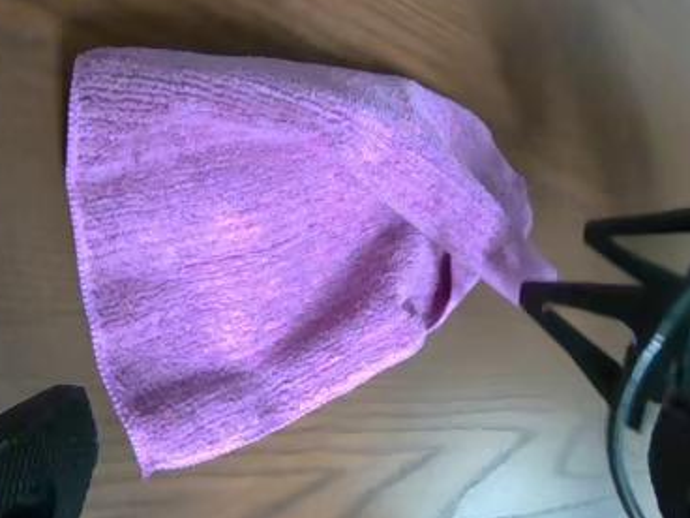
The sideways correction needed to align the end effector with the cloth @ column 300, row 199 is 31 mm left.
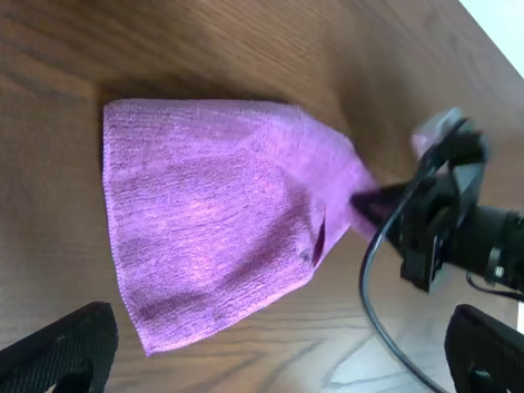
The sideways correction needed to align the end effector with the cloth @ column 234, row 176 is 35 mm left.
